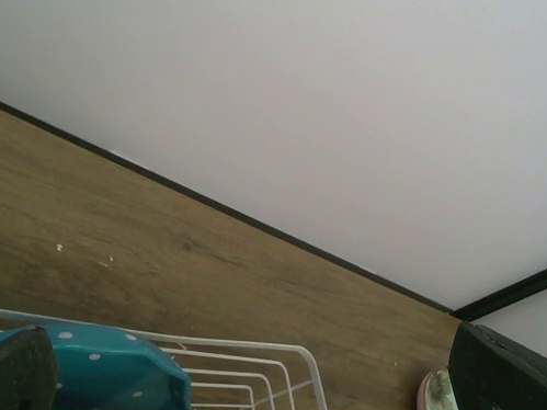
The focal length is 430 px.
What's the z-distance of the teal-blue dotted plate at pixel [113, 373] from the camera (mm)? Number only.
275
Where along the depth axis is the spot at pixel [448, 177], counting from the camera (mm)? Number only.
721
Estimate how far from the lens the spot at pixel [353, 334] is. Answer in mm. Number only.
738
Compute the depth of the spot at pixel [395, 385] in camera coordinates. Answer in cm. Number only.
73
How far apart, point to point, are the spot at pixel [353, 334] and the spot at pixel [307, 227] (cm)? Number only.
20
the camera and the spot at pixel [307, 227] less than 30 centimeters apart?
No.
